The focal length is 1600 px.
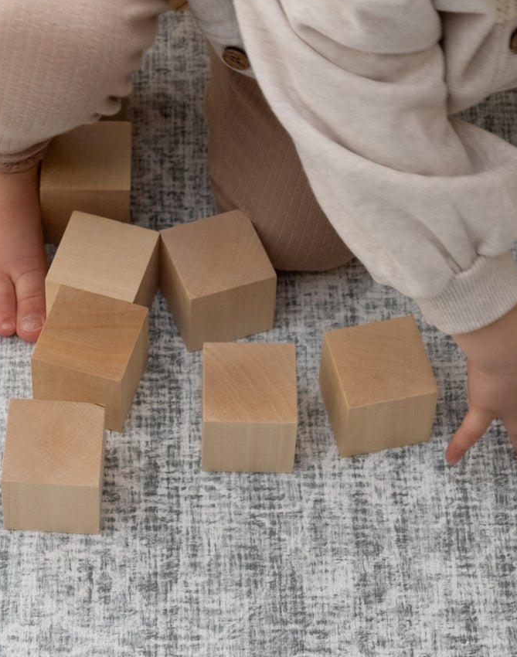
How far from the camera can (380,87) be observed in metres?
0.83

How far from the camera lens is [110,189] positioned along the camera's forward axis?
109 cm

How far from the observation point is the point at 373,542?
1.02 meters

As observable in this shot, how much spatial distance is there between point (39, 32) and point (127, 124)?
160mm

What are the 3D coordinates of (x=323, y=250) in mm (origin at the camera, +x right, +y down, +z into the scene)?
(45, -53, 1096)

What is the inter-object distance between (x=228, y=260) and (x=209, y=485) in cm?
15

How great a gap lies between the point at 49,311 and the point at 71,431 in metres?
0.10

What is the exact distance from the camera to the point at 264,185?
1089 mm

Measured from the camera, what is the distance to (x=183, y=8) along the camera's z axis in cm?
125

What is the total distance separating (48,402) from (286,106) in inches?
9.7

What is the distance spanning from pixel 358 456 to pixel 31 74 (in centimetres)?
32

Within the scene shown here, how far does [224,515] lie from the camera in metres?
1.02

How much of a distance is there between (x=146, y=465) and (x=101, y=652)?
125 millimetres

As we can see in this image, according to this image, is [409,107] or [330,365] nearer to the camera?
[409,107]

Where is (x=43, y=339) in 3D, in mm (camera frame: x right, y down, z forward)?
(-136, 7, 1014)

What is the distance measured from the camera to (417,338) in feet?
3.38

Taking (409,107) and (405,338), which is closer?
(409,107)

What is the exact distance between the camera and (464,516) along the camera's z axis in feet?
3.37

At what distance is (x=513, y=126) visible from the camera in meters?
1.18

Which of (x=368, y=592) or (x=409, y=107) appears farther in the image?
(x=368, y=592)

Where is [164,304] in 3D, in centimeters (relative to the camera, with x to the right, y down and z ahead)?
(-7, -2, 111)
